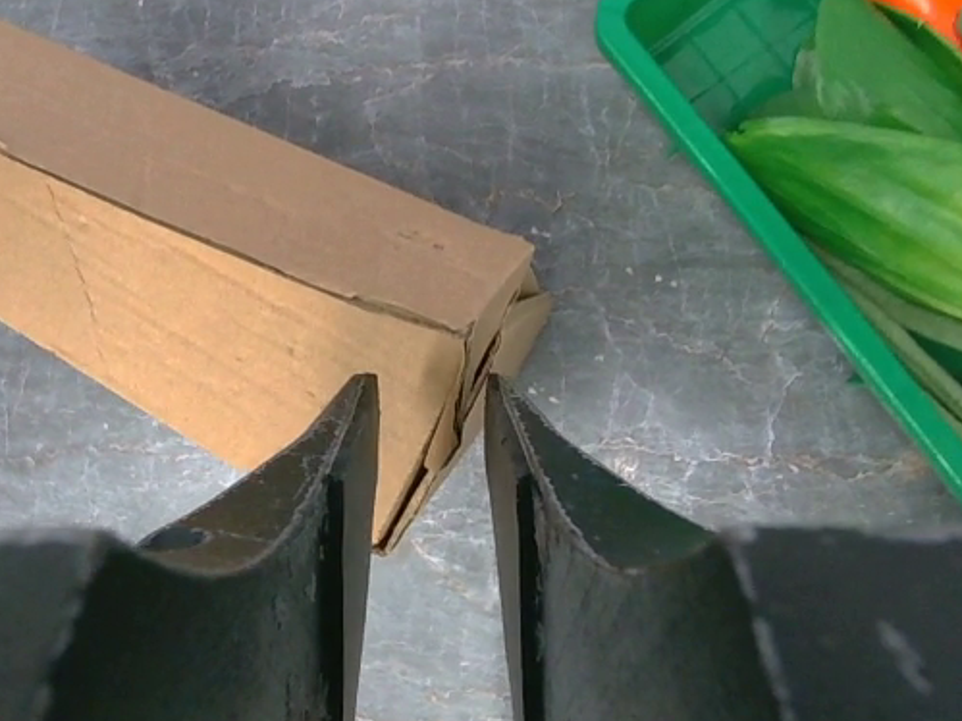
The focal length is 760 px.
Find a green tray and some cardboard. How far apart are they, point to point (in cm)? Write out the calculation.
Green tray: pixel (702, 27), depth ≈ 34.5 cm
Cardboard: pixel (205, 265), depth ≈ 16.9 cm
Gap in the image plane ≈ 20.9 cm
Depth gap = 34.5 − 16.9 = 17.6 cm
Distance = √(gap in the image plane² + depth gap²) = √(20.9² + 17.6²) = 27.3 cm
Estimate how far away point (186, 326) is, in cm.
18.0
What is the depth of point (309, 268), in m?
0.163
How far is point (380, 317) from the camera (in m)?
0.158
